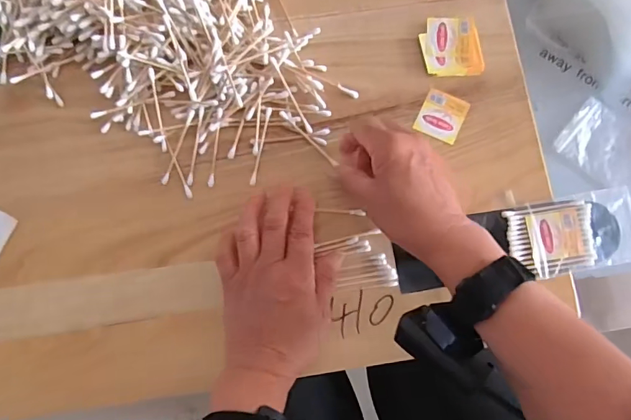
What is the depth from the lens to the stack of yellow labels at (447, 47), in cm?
42.3
